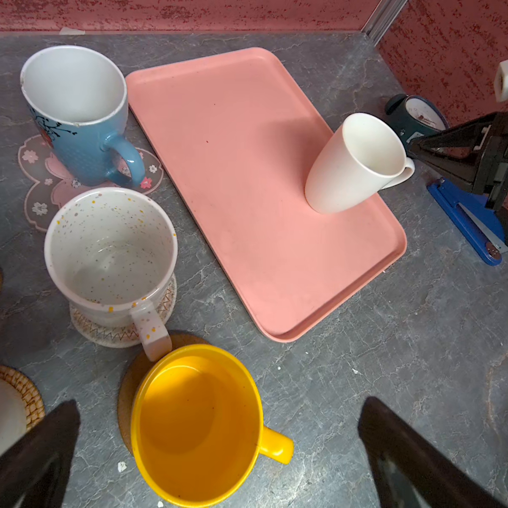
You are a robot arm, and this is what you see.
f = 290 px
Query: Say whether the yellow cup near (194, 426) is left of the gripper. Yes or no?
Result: yes
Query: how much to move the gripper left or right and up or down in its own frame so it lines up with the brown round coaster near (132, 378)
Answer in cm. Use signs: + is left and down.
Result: (7.6, 12.4)
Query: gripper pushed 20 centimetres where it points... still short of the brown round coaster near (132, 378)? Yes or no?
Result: no
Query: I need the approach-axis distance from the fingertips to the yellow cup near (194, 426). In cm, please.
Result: 10.0
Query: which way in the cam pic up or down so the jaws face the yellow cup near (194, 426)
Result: down
